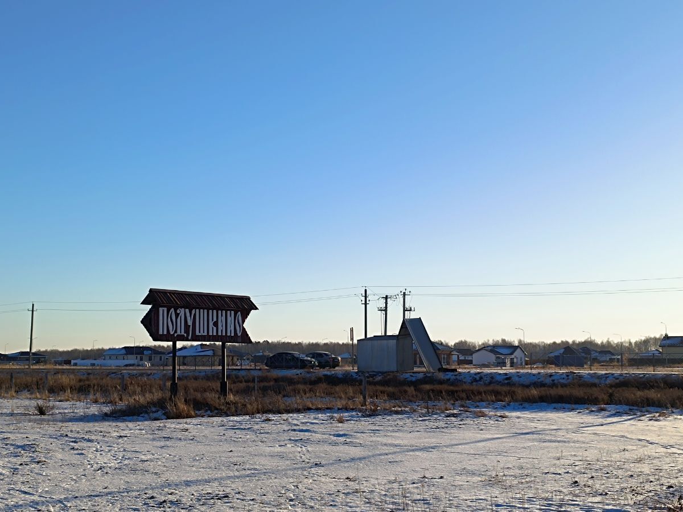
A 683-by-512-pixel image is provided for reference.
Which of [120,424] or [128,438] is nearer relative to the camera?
[128,438]

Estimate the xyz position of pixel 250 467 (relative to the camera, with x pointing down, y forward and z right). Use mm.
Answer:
(3766, 11655, -1611)

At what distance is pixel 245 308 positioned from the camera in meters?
26.5

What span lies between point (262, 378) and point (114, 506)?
38604 millimetres

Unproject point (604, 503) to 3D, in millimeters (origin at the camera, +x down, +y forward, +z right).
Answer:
(3422, 9062, 3631)

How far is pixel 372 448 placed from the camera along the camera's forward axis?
14.3 meters

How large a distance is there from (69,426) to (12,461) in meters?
5.42

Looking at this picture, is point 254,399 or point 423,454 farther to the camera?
point 254,399

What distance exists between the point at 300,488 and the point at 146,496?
2233 mm

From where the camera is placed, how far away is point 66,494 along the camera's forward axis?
921 centimetres

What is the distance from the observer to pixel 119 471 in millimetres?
11061

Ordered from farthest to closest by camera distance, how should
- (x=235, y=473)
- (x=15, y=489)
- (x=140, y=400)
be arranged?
(x=140, y=400) > (x=235, y=473) > (x=15, y=489)

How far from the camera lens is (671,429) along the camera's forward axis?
18.6m

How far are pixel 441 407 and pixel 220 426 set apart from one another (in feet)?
29.7

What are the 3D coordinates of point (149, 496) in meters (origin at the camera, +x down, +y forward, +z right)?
(3.39, 9.23, -2.69)

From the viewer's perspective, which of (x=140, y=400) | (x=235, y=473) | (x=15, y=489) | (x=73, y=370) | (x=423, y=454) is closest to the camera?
(x=15, y=489)

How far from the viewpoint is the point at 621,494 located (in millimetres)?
9726

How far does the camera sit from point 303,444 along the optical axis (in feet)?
48.3

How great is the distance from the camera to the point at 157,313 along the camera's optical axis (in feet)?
75.4

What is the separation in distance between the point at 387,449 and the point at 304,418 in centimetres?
610

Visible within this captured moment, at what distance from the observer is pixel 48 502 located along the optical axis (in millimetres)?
8725

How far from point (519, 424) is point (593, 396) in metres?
10.4
